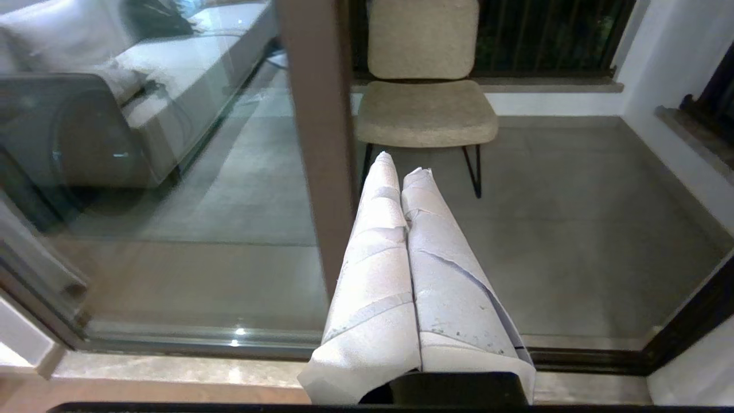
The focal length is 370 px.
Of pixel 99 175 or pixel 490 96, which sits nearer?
pixel 99 175

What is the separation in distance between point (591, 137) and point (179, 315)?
2.173 meters

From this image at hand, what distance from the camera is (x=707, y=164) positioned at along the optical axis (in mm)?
1547

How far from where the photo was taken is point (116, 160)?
732 mm

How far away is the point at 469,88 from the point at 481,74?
0.386 metres

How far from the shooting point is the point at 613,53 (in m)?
2.026

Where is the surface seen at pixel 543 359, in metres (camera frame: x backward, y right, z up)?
(-1.199, 0.564, -0.460)

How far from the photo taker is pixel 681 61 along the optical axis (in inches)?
67.76

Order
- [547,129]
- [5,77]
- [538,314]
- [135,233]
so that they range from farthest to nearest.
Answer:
1. [547,129]
2. [538,314]
3. [135,233]
4. [5,77]

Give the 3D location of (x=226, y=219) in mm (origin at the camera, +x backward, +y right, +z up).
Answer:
(-823, -314, -7)

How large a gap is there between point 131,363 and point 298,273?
2.455 ft

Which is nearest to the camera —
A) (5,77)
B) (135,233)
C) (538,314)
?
(5,77)

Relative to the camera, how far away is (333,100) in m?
0.578

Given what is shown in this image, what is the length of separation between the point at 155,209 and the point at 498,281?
1202 mm

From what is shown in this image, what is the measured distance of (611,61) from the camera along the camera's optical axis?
2051 mm

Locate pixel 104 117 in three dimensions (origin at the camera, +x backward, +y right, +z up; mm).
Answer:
(-664, -475, 180)

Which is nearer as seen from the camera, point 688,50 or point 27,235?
point 27,235

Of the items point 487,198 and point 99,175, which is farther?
point 487,198

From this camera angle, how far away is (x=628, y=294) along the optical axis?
1.389m

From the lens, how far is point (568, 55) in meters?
2.073

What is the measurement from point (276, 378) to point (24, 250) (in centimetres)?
76.3

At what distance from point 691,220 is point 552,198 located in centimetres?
55.9

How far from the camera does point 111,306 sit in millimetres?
1121
